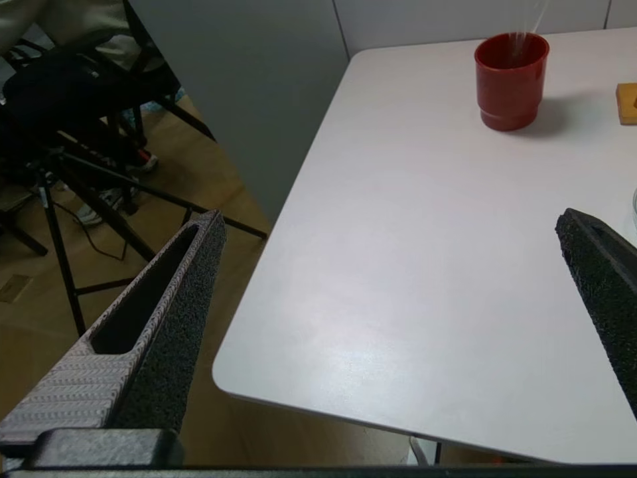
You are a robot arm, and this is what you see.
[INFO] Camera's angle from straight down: 41°
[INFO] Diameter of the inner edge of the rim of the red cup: 7 cm
